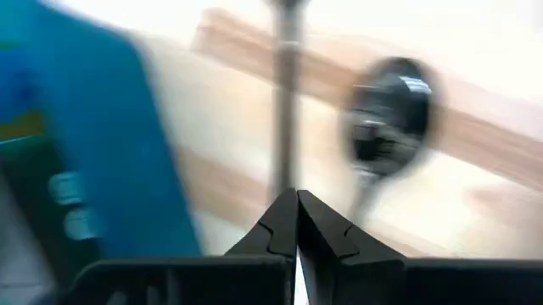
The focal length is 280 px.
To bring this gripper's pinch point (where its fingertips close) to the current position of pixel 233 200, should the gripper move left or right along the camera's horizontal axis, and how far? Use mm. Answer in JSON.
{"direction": "left", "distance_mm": 33}

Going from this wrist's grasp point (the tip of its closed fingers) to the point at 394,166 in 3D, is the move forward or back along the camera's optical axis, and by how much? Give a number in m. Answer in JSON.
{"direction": "forward", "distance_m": 0.022}

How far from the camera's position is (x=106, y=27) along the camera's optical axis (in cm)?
14.8

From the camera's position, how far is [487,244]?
141 millimetres

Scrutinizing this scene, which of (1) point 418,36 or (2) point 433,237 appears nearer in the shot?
(1) point 418,36

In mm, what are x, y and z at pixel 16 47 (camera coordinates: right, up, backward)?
(-84, 35, -90)

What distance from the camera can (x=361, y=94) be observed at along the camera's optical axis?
0.131 metres

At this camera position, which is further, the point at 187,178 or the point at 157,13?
the point at 187,178

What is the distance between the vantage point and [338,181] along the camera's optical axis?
0.147m

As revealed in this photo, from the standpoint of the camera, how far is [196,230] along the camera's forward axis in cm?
17.2

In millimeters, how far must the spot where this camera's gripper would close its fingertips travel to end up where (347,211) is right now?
54

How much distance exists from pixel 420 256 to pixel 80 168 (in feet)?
0.550

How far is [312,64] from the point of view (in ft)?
0.432

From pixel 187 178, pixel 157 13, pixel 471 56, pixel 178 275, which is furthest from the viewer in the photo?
pixel 187 178

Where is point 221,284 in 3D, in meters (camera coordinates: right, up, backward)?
(-0.006, -0.017, -0.035)

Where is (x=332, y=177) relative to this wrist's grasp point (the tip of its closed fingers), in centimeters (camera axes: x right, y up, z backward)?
(2.2, 0.6, -3.8)

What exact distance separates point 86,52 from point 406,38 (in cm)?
13.5

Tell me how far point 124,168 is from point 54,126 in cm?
3.1

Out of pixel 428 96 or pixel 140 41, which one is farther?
pixel 140 41

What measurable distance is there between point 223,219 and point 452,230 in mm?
127

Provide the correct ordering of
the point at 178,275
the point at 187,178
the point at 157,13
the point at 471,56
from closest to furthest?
the point at 178,275, the point at 471,56, the point at 157,13, the point at 187,178

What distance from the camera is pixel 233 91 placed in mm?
144

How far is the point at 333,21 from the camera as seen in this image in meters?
0.124

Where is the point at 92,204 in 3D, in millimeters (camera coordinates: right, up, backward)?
(-66, -19, -101)

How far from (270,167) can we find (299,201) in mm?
64

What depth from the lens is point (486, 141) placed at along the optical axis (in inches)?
4.96
